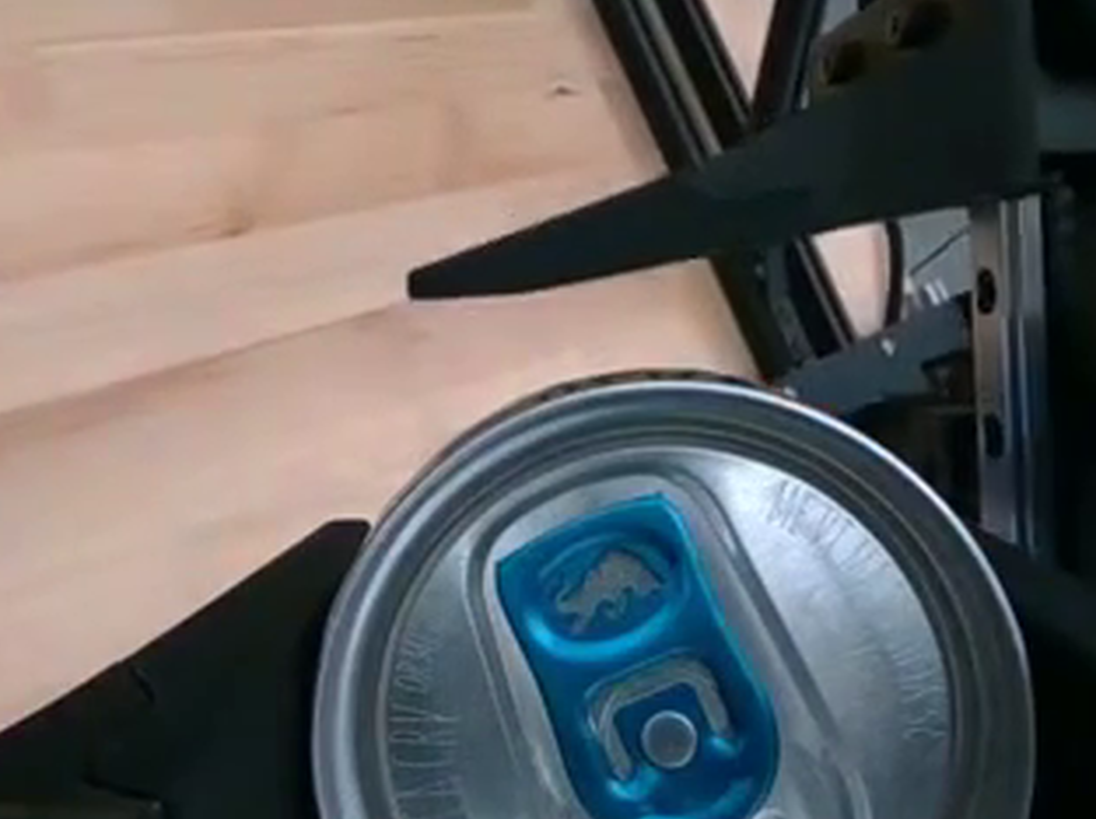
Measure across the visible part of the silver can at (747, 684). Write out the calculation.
Real span ≈ 5.0 cm
Opposite edges: (320, 684), (1027, 684)
Span in pixels = 1027 - 320 = 707 px
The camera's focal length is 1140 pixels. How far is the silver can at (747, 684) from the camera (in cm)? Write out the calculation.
Distance from the camera = focal length * real span / span in pixels = 1140 * 5.0 / 707 = 8.1 cm
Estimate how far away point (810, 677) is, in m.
0.079
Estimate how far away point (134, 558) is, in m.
0.407
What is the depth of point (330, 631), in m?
0.082
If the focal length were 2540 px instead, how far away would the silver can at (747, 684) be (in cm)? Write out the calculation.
Distance from the camera = focal length * real span / span in pixels = 2540 * 5.0 / 707 = 18.0 cm
